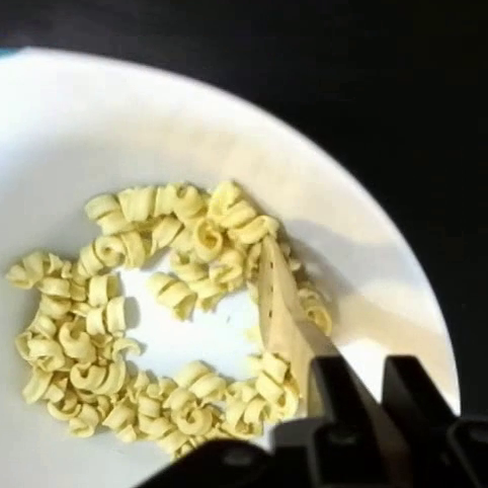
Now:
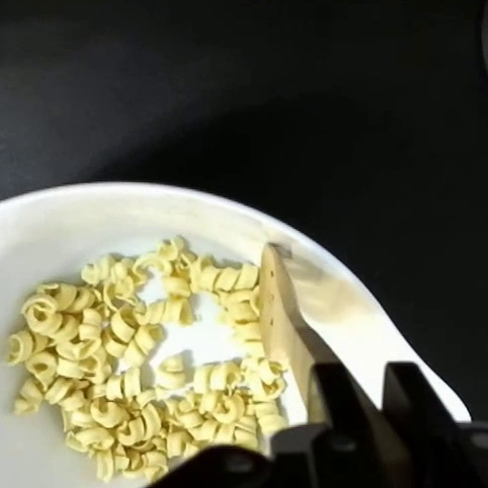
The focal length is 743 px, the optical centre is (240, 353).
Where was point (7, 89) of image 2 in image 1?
out of view
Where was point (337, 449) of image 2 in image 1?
on the gripper
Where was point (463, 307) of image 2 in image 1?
out of view
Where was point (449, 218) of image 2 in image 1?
out of view
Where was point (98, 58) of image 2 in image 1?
out of view
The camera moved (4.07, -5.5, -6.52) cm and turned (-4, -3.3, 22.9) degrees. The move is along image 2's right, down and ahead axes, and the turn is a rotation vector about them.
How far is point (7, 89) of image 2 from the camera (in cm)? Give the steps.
In image 1: out of view, so can't triangulate
Depth by eye ~ 46.0 cm
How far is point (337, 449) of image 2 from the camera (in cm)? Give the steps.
In image 1: it moves with the camera, so can't triangulate
Depth by eye ~ 12.7 cm
